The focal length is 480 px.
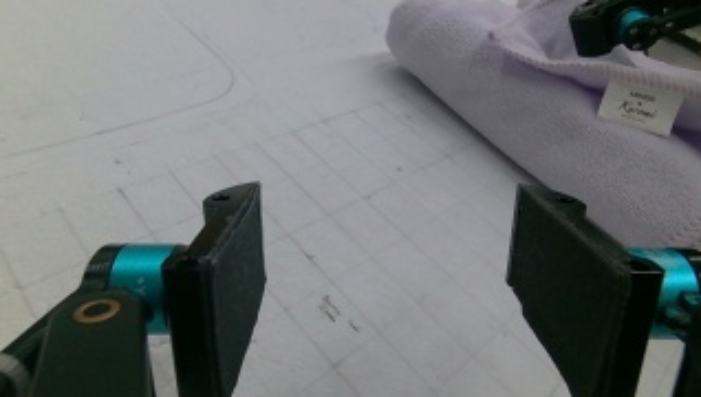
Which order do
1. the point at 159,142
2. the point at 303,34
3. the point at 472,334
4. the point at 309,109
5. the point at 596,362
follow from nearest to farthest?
the point at 596,362 → the point at 472,334 → the point at 159,142 → the point at 309,109 → the point at 303,34

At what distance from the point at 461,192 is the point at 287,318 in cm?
10.4

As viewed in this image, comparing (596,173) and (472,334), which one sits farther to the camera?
(596,173)

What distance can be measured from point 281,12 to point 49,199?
0.654 ft

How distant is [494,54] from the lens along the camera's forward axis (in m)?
0.236

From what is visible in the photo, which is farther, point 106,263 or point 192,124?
point 192,124

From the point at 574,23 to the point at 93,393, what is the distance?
25.9 cm

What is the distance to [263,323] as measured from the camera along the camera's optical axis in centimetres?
14.5

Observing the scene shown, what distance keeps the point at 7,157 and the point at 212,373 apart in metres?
0.141

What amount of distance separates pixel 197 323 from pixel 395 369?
0.088 metres

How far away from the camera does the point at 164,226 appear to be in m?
0.161

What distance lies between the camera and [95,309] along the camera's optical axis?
6.6 centimetres

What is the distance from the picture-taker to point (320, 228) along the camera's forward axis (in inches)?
7.05

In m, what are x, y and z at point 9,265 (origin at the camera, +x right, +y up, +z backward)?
(-0.099, -0.020, -0.137)

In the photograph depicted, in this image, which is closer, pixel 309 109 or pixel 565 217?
pixel 565 217

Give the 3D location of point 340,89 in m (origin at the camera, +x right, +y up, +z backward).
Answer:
(-0.005, 0.058, -0.254)

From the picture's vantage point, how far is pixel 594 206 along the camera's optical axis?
21.2cm

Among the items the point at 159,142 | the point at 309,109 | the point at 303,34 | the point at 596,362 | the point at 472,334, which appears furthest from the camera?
the point at 303,34

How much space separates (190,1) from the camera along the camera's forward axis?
0.285 meters

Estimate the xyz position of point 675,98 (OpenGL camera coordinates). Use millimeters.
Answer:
(135, 42, -199)

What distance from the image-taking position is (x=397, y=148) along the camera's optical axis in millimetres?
228

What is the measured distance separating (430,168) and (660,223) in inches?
3.75

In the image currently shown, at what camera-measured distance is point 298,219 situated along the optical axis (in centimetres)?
17.9
